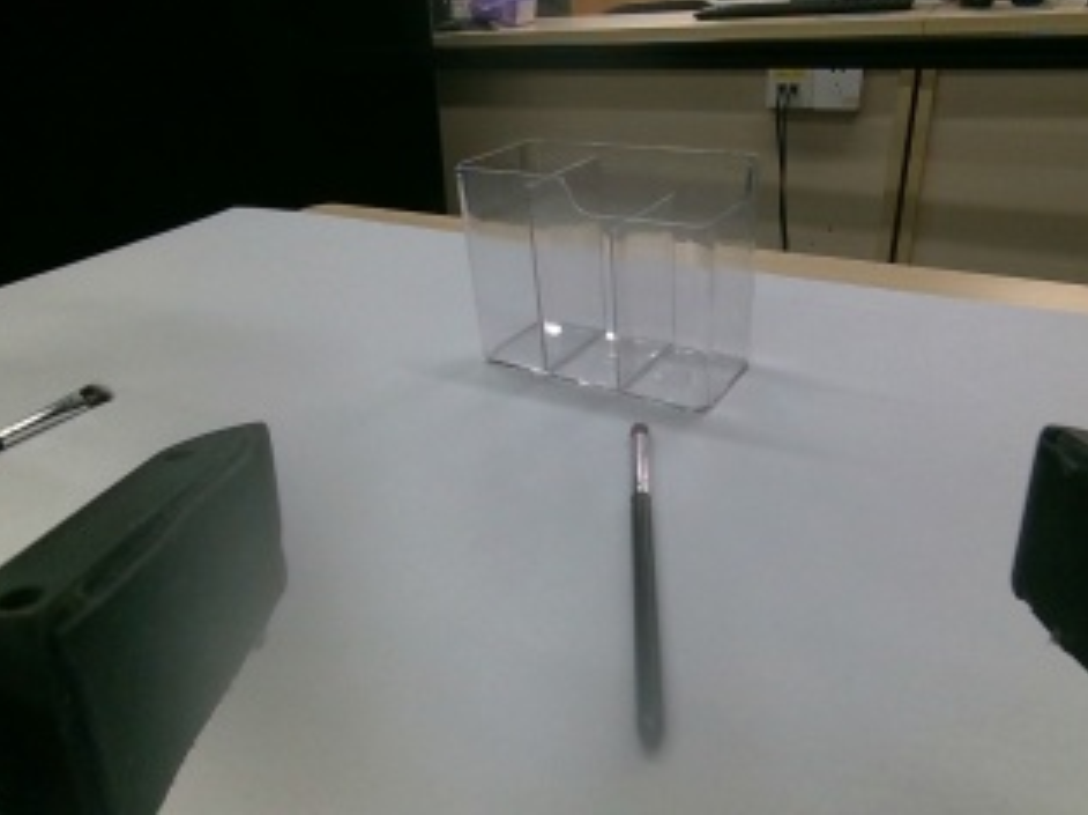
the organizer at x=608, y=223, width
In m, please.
0.131m
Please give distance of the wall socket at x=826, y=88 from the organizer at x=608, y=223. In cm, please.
127.7cm
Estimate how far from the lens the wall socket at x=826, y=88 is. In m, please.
1.395m
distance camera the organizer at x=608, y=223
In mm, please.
310mm
